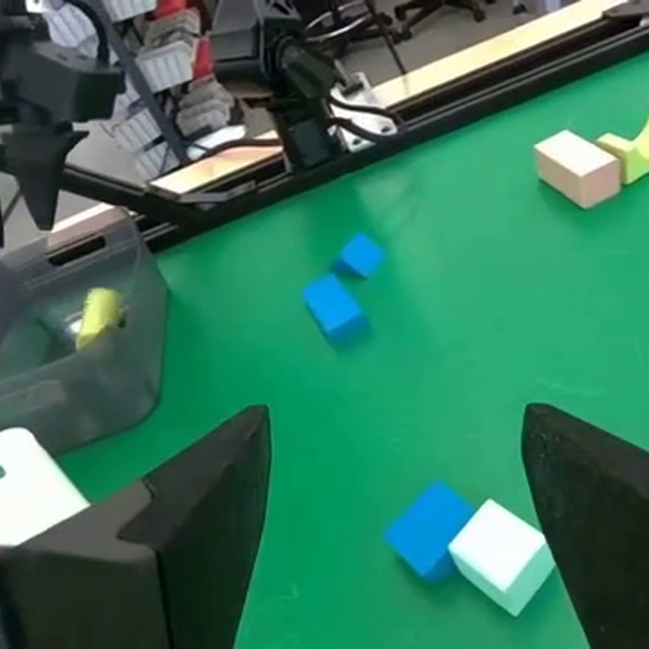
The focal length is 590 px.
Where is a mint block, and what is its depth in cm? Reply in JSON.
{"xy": [502, 554], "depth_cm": 23.9}
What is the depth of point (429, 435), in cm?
32.9
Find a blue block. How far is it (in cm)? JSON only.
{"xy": [435, 529], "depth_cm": 26.6}
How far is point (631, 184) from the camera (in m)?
0.414
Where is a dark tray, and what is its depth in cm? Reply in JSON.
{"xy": [56, 368], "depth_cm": 36.4}
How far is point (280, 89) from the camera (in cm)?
51.0
